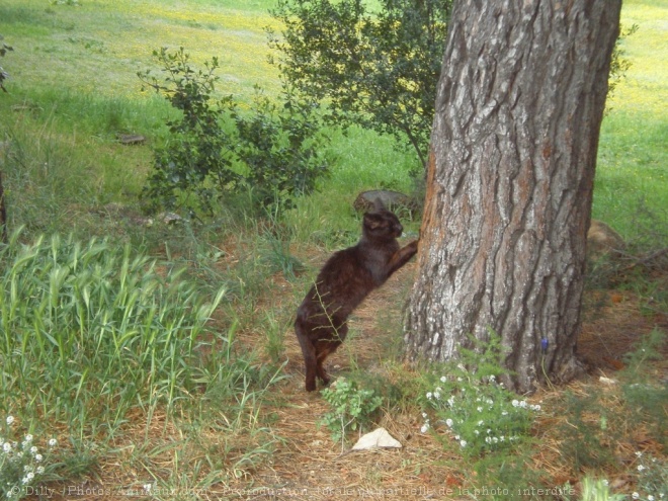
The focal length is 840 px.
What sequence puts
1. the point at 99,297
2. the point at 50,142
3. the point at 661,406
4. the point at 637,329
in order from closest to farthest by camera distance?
the point at 661,406
the point at 99,297
the point at 637,329
the point at 50,142

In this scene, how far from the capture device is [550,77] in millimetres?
4125

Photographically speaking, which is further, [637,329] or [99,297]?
[637,329]

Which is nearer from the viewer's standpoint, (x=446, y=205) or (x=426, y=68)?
(x=446, y=205)

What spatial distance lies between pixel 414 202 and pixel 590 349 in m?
3.97

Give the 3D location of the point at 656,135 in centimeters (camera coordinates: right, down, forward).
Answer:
(697, -249, 1816)

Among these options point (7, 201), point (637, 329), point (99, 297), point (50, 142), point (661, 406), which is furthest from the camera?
point (50, 142)

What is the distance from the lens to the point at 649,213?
21.2 feet

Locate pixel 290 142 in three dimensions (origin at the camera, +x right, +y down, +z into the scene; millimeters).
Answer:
(-403, -1016, 7875)

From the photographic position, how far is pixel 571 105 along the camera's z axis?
4168 millimetres

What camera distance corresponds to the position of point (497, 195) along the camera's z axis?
4.23 m

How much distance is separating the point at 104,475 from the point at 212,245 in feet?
10.4

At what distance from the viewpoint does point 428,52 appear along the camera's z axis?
356 inches

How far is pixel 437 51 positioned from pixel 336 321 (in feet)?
15.8

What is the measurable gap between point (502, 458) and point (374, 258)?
210cm

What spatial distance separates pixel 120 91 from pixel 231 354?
13676 mm

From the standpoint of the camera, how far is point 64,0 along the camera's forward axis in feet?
77.5

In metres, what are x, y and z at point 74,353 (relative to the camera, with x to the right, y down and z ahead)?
(-1.33, 0.53, 4.30)

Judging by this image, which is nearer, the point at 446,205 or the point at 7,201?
the point at 446,205

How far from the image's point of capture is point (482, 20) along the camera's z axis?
13.8 feet

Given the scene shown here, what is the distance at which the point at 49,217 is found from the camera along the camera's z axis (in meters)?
7.04

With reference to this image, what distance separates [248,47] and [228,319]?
20064 millimetres

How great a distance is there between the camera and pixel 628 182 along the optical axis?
1412 cm
